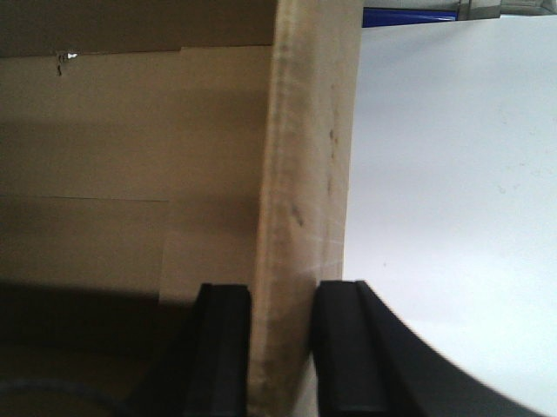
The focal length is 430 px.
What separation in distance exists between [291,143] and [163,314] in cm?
30.4

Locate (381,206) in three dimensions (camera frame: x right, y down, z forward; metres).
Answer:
(0.116, 0.013, 0.487)

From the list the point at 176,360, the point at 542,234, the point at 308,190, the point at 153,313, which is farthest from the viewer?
the point at 542,234

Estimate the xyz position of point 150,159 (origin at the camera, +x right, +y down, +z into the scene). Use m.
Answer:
(-0.109, -0.030, 0.372)

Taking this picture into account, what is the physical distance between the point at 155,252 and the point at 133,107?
0.13m

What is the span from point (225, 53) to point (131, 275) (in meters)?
0.20

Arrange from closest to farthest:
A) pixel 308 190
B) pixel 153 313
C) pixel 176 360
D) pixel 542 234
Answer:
pixel 176 360 < pixel 308 190 < pixel 153 313 < pixel 542 234

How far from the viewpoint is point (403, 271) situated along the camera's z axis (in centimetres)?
47.8

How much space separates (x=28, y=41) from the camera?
0.38m

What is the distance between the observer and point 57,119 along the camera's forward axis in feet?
1.31

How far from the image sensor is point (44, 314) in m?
0.38

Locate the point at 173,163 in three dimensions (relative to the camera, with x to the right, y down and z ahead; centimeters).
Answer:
(-8.8, -2.6, 36.7)

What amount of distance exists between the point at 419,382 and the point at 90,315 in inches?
14.09

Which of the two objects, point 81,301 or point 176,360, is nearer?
point 176,360

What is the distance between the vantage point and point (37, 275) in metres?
0.39

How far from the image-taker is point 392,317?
0.09 metres

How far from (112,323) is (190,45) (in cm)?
24.4

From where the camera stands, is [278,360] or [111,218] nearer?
[278,360]

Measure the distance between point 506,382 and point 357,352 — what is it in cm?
42.4

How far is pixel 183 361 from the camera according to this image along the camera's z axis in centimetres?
8.2

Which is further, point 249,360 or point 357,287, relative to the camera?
point 357,287

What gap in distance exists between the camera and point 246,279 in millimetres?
349

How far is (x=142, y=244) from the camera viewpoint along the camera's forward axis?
0.37 m
